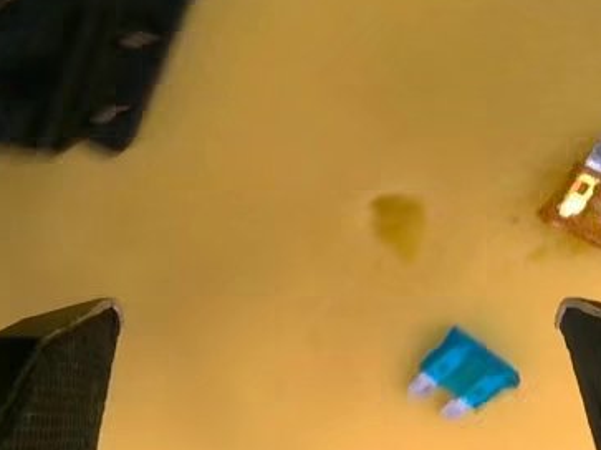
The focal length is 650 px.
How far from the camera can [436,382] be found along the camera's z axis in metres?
0.13

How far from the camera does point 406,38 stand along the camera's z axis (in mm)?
103

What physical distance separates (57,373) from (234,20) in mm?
57

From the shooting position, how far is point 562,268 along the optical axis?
0.12m

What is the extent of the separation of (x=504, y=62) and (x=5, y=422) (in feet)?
0.29

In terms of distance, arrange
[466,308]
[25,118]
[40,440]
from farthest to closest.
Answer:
[466,308], [25,118], [40,440]

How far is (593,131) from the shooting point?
0.361 feet

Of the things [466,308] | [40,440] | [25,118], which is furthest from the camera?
[466,308]

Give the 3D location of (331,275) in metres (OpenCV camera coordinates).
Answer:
(0.006, 0.009, 0.119)

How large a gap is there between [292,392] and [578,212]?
0.06 metres

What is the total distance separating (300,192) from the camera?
0.367 ft

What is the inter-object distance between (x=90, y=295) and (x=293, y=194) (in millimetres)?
39

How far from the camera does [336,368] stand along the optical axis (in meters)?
0.12

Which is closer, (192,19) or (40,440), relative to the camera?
(40,440)

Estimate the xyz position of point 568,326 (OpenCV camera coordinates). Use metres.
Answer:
(0.042, 0.016, 0.101)

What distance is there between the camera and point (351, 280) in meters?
0.12

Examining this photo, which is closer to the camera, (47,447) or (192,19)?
(47,447)

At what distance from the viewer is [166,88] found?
101mm

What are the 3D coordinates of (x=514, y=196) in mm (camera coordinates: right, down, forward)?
(37, -5, 114)

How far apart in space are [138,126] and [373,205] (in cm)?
4.2

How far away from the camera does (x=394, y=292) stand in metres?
0.12
